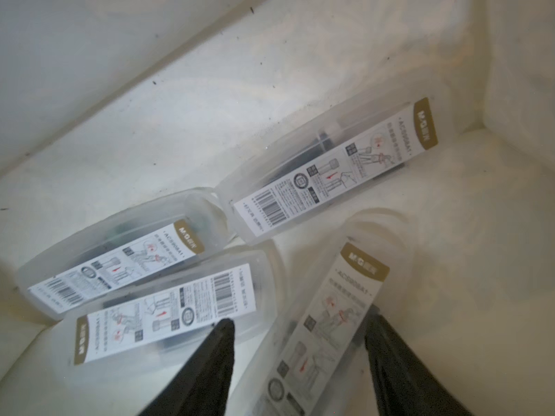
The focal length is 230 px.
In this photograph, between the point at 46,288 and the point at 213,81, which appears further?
the point at 46,288

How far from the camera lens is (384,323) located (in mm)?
83

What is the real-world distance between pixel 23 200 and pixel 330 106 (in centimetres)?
18.6

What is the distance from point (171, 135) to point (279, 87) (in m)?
0.06

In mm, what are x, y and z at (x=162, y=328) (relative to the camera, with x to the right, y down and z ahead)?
(-66, 65, 142)

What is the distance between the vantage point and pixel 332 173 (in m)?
0.12

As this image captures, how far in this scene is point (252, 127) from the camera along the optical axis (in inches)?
4.96

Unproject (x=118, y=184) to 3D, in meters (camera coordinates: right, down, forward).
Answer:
(-0.092, -0.013, 0.145)

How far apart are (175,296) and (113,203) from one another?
0.06 meters

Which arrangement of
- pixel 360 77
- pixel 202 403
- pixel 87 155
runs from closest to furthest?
pixel 202 403, pixel 360 77, pixel 87 155

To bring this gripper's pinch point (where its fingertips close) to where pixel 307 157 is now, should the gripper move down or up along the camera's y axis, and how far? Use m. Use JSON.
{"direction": "up", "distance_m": 0.074}

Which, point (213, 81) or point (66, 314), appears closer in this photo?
point (213, 81)

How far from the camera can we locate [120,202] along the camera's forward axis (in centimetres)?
14.7

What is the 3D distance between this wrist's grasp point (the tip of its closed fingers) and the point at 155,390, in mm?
107

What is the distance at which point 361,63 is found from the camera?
0.11 metres

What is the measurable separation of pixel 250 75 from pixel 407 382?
5.19 inches

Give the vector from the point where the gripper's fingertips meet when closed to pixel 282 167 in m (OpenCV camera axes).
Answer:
(-0.006, -0.070, 0.029)

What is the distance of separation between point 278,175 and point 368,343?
0.274 ft

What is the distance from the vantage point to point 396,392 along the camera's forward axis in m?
0.07

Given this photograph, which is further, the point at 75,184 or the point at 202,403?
the point at 75,184

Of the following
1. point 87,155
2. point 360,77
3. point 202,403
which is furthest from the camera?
point 87,155

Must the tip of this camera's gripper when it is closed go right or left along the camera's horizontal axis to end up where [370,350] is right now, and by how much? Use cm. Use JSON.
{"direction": "right", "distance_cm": 2.8}

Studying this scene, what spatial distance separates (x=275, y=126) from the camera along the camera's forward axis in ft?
0.41

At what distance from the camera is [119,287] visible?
0.505ft

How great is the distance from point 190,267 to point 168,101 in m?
0.09

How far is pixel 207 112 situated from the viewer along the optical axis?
127mm

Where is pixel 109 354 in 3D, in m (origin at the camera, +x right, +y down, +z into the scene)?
(-0.100, 0.081, 0.149)
